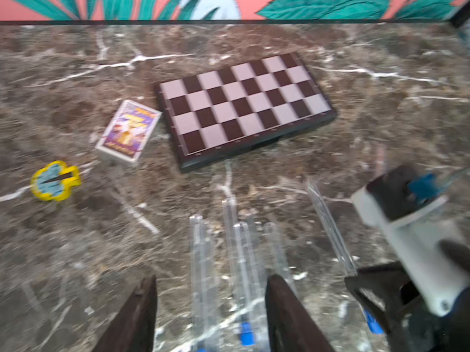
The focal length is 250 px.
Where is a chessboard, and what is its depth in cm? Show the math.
Location: (231, 109)
Endpoints: (233, 65), (260, 146)
Apparent size = sqrt((260 - 233)^2 + (146 - 65)^2) = 85 px
Physical size: about 14.7 cm
Depth = focal length * physical size / apparent size = 250 * 14.7 / 85 = 43.2 cm
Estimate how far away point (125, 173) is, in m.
0.36
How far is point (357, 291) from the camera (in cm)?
25.6
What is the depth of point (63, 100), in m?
0.40
